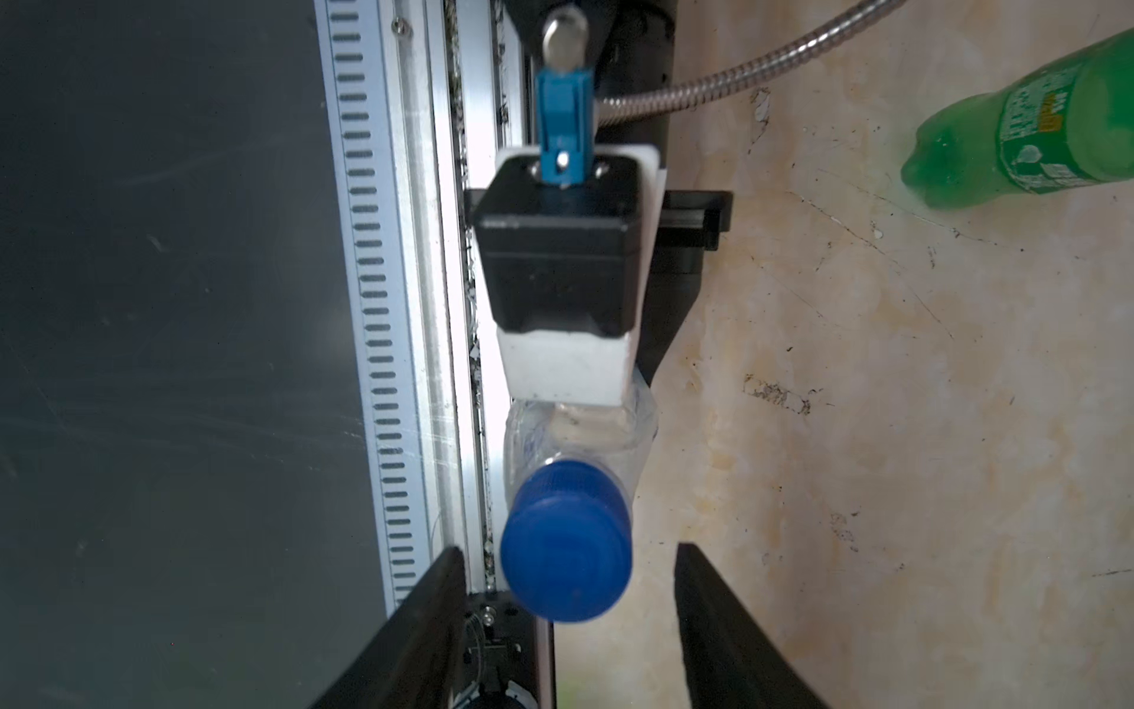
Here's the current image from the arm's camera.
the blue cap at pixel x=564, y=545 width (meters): 0.03
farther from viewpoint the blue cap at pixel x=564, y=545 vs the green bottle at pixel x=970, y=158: green bottle
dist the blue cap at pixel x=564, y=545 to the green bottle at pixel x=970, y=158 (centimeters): 31
